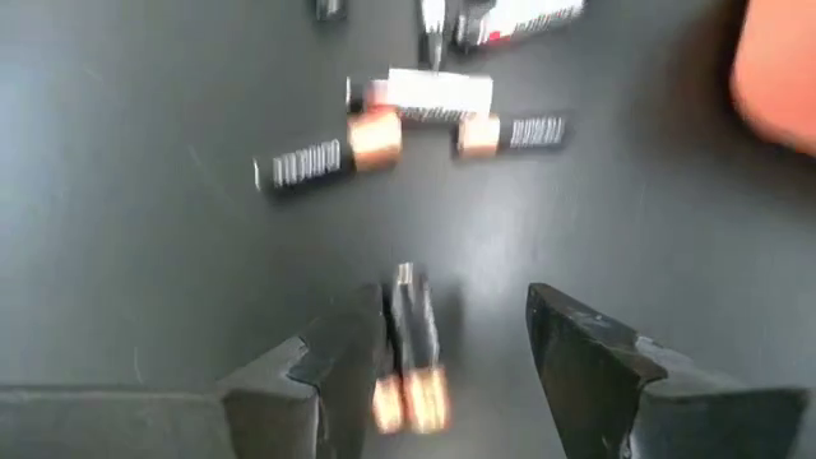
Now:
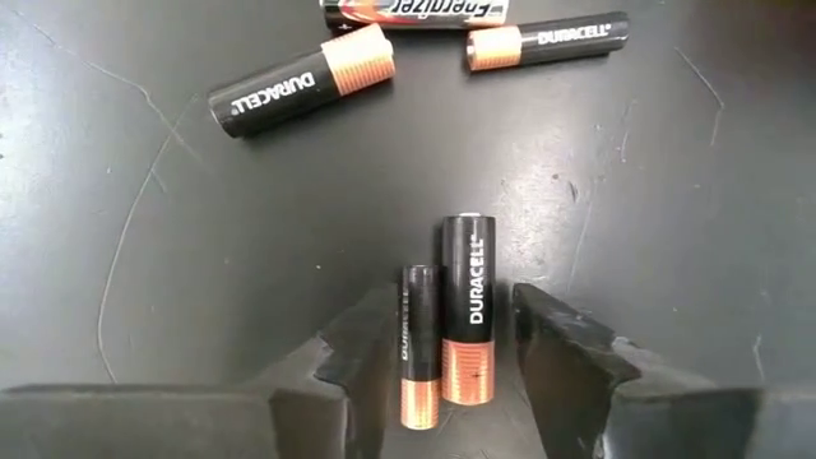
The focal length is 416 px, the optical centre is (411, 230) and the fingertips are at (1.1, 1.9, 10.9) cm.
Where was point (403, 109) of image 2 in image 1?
[403, 182]
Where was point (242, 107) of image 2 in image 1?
[281, 178]
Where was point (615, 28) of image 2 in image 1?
[567, 130]
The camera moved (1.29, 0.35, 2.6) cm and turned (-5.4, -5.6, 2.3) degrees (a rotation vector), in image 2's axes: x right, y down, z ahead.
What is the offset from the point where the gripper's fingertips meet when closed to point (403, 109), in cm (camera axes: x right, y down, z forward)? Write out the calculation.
In image 1: (403, 182)
Lens distortion: small
With the camera's turn undone = (403, 182) rotated by (5.4, 5.6, -2.3) degrees = (441, 141)
Parallax in x = 441 − 403 = 38 px
Pixels from centre = 441 − 411 = 30 px
Depth = (focal length × move right − pixels from centre × move ahead) ÷ parallax = (416 × 1.29 − 30 × 2.6) ÷ 38 = (536.64 − 78) ÷ 38 = 458.64 ÷ 38 = 12.1 cm
Right of the camera = (x − centre x) × depth ÷ focal length = (403 − 411) × 12.1 ÷ 416 = -0.2 cm
Down from the camera = (y − centre y) × depth ÷ focal length = (109 − 230) × 12.1 ÷ 416 = -3.5 cm
Offset = (right, down, depth) − fingertips = (-0.2, -3.5, 12.1) − (1.1, 1.9, 10.9) = (-1.3, -5.4, 1.2) cm
Between the fingers? no
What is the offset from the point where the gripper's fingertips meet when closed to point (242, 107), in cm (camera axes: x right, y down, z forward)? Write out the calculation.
In image 1: (281, 178)
Lens distortion: small
With the camera's turn undone = (281, 178) rotated by (5.4, 5.6, -2.3) degrees = (320, 144)
Parallax in x = 320 − 242 = 78 px
Pixels from centre = 320 − 411 = -91 px
Depth = (focal length × move right − pixels from centre × move ahead) ÷ parallax = (416 × 1.29 − (-91) × 2.6) ÷ 78 = (536.64 − (-236.6)) ÷ 78 = 773.24 ÷ 78 = 9.9 cm
Right of the camera = (x − centre x) × depth ÷ focal length = (242 − 411) × 9.9 ÷ 416 = -4.0 cm
Down from the camera = (y − centre y) × depth ÷ focal length = (107 − 230) × 9.9 ÷ 416 = -2.9 cm
Offset = (right, down, depth) − fingertips = (-4.0, -2.9, 9.9) − (1.1, 1.9, 10.9) = (-5.1, -4.8, -1.0) cm
Between the fingers? no
